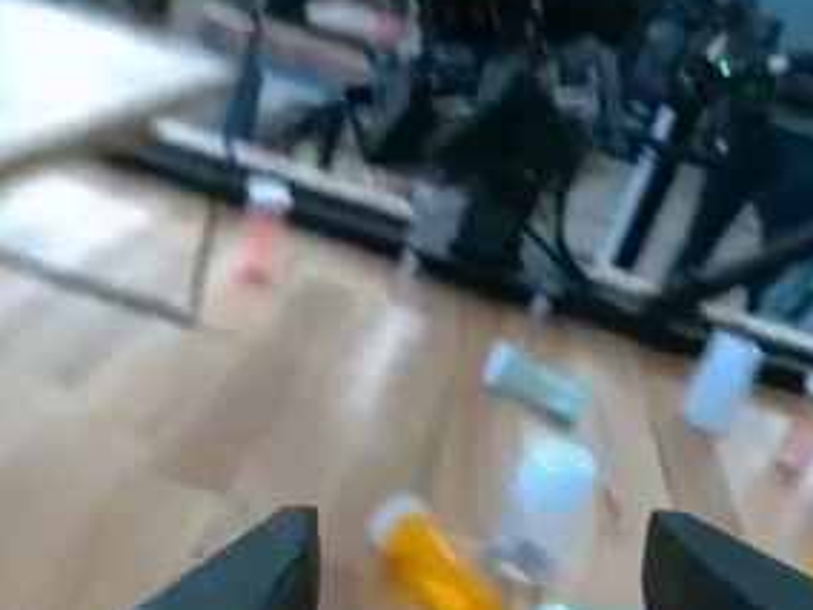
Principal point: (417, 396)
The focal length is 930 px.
1. Taking the camera as the origin, where is the orange bottle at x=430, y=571? Express it as x, y, z in metres along x right, y down, z forward.
(0.006, 0.073, 0.384)
